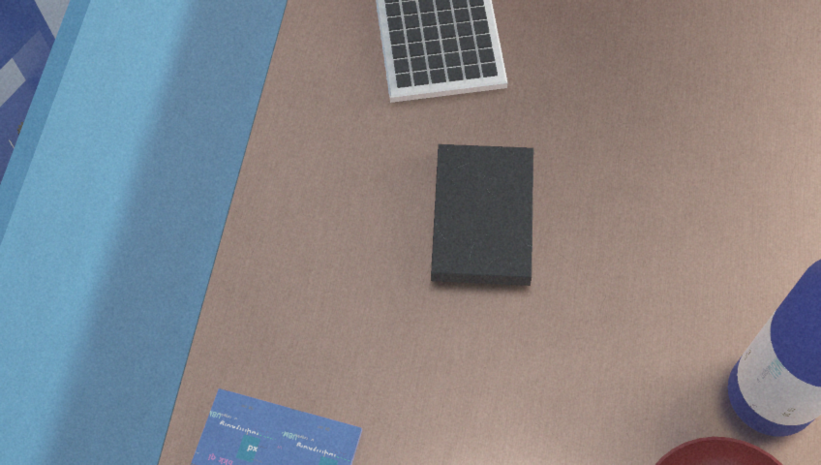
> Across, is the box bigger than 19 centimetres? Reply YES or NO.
NO
